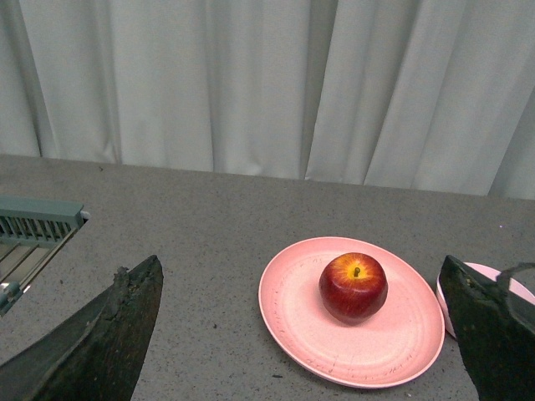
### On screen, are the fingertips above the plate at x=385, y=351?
Yes.

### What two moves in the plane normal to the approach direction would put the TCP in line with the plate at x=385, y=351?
Right: 0.13 metres, down: 0.27 metres.

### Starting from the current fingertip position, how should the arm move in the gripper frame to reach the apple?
Right: 0.09 metres, down: 0.20 metres, forward: 0.20 metres.

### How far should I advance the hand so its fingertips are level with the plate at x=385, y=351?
Roughly 0.17 metres.

